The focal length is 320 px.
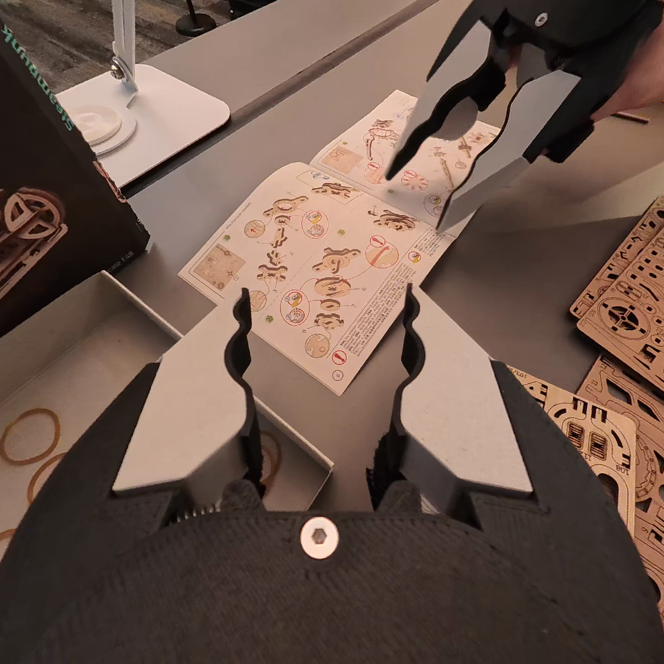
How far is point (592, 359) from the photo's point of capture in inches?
7.77

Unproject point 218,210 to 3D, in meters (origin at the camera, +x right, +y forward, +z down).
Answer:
(-0.091, 0.247, -0.097)

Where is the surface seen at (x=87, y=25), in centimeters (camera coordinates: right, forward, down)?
(-153.8, 188.9, -192.6)

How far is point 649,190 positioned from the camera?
0.265m

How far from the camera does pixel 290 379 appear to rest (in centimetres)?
18.8

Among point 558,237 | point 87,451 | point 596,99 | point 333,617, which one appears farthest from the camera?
point 558,237

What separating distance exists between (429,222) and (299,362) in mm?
147

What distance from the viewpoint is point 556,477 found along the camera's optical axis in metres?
0.064

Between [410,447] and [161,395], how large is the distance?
0.062 metres

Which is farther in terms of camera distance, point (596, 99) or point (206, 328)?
point (596, 99)

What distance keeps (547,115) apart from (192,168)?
10.20 inches

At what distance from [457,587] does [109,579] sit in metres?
0.050

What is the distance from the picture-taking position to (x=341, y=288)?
0.212 meters

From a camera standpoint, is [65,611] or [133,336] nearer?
[65,611]

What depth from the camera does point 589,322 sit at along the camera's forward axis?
19.9 cm

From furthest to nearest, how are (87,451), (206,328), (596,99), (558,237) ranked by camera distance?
(558,237), (596,99), (206,328), (87,451)

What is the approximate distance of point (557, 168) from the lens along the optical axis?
0.907ft

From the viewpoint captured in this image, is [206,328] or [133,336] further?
[133,336]

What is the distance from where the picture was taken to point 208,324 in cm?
10.7

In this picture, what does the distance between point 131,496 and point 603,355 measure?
243 millimetres

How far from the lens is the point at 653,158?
0.931 feet

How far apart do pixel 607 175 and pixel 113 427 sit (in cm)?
38.4

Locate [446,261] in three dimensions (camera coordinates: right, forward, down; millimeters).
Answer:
(82, 228, -52)
